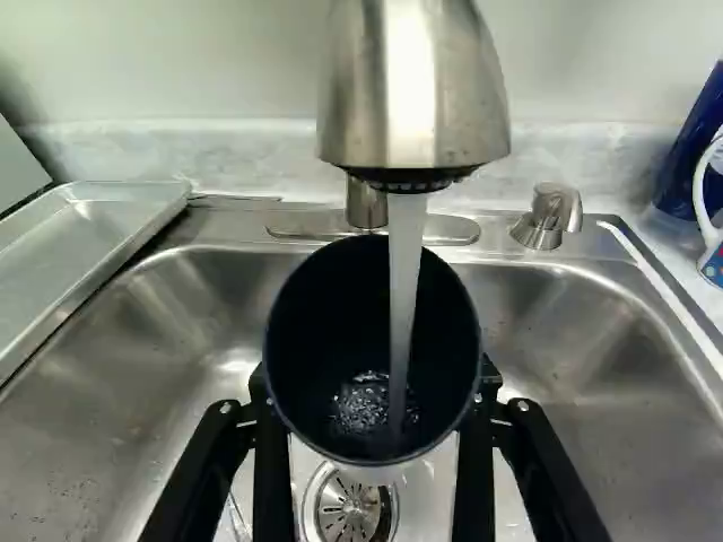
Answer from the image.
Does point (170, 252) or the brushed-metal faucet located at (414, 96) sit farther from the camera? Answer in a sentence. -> Between point (170, 252) and the brushed-metal faucet located at (414, 96), the object deeper in the scene is point (170, 252).
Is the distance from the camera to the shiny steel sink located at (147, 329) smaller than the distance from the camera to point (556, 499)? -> nope
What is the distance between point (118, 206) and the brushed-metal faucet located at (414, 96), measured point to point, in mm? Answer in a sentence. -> The straight-line distance between point (118, 206) and the brushed-metal faucet located at (414, 96) is 498 mm.
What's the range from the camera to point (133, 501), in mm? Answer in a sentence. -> Point (133, 501) sits 298 mm from the camera.
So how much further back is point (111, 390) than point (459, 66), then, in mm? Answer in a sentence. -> Relative to the camera, point (111, 390) is deeper than point (459, 66) by 212 mm.
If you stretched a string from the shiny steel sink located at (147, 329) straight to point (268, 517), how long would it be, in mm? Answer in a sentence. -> The distance from the shiny steel sink located at (147, 329) to point (268, 517) is 322 mm.
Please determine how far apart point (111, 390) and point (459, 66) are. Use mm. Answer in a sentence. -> The real-world distance between point (111, 390) and point (459, 66) is approximately 393 mm.
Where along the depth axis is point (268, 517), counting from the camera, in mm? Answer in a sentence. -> From the viewpoint of this photo, point (268, 517) is 81 mm away.
